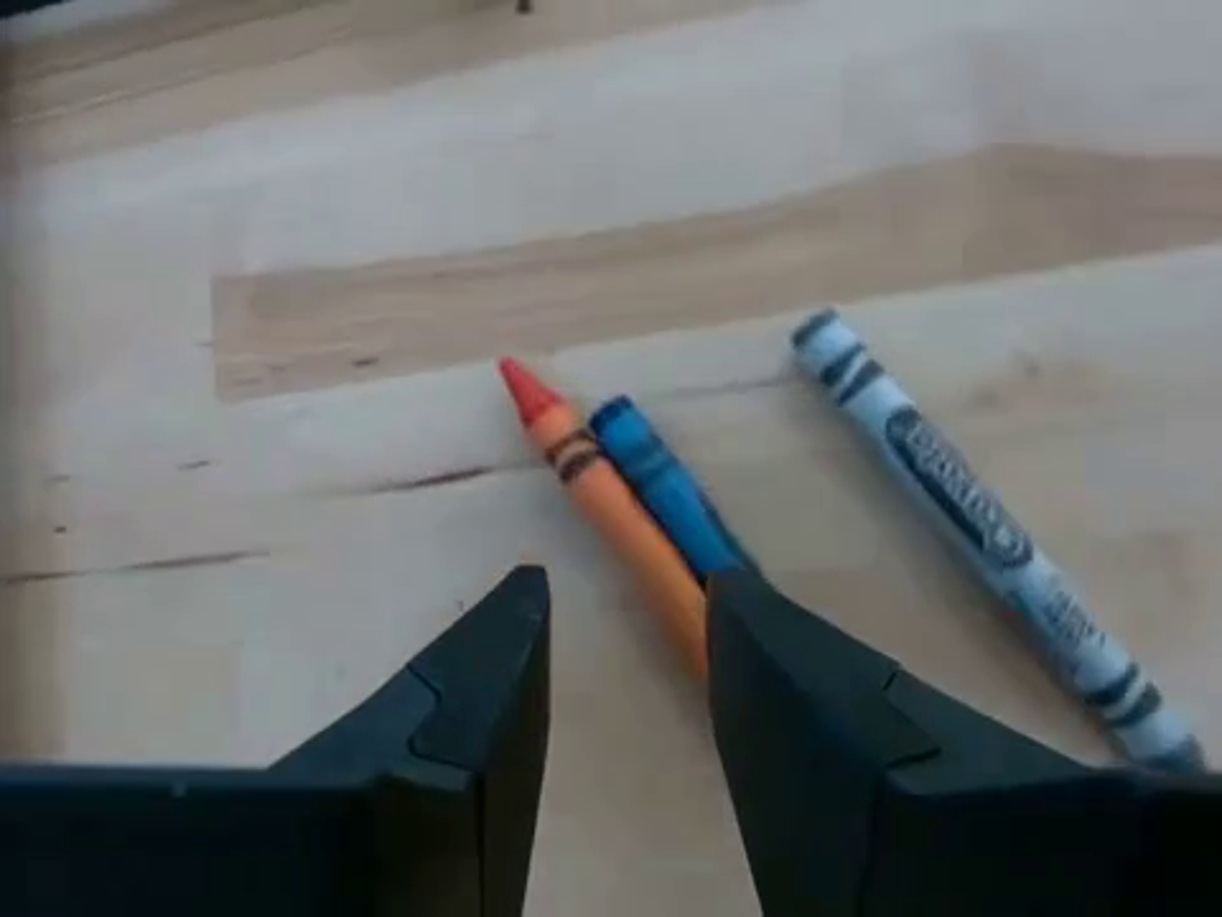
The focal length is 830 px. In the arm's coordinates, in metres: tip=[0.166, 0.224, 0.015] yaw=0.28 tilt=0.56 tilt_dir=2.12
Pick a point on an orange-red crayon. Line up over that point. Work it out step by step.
Orange-red crayon: pixel (558, 431)
Going straight down, the gripper lands at: (649, 612)
Offset right in the picture: about -0.014 m
Offset up in the picture: about 0.029 m
Picture right, in the arm's axes = (cos(yaw), sin(yaw)) = (cos(0.28), sin(0.28)) = (0.961, 0.276)
Picture up, in the arm's axes = (-sin(yaw), cos(yaw)) = (-0.276, 0.961)
Move = offset right * picture right + offset up * picture up = -0.014 * (0.961, 0.276) + 0.029 * (-0.276, 0.961) = (-0.021, 0.024) m
Target = tip + move = (0.166, 0.224) + (-0.021, 0.024) = (0.145, 0.248) m
Distance to move = sqrt((-0.021)^2 + 0.024^2) = 0.032 m
Lined up to begin with (within 0.02 m)? 0.032 >= 0.02, so no
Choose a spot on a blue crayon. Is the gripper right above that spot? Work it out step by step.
Blue crayon: pixel (660, 480)
Going straight down, the gripper lands at: (649, 612)
Offset right in the picture: about 0.003 m
Offset up in the picture: about 0.020 m
Picture right, in the arm's axes = (cos(yaw), sin(yaw)) = (cos(0.28), sin(0.28)) = (0.961, 0.276)
Picture up, in the arm's axes = (-sin(yaw), cos(yaw)) = (-0.276, 0.961)
Move = offset right * picture right + offset up * picture up = 0.003 * (0.961, 0.276) + 0.020 * (-0.276, 0.961) = (-0.003, 0.020) m
Target = tip + move = (0.166, 0.224) + (-0.003, 0.020) = (0.163, 0.244) m
Distance to move = sqrt((-0.003)^2 + 0.020^2) = 0.02022 m
Lined up (within 0.02 m)? 0.02022 >= 0.02, so no
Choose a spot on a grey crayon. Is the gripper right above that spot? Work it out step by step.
Grey crayon: pixel (1095, 666)
Going straight down, the gripper lands at: (649, 612)
Offset right in the picture: about 0.065 m
Offset up in the picture: about -0.008 m
Picture right, in the arm's axes = (cos(yaw), sin(yaw)) = (cos(0.28), sin(0.28)) = (0.961, 0.276)
Picture up, in the arm's axes = (-sin(yaw), cos(yaw)) = (-0.276, 0.961)
Move = offset right * picture right + offset up * picture up = 0.065 * (0.961, 0.276) + (-0.008) * (-0.276, 0.961) = (0.065, 0.010) m
Target = tip + move = (0.166, 0.224) + (0.065, 0.010) = (0.231, 0.234) m
Distance to move = sqrt(0.065^2 + 0.010^2) = 0.066 m
Lined up (within 0.02 m)? 0.066 >= 0.02, so no
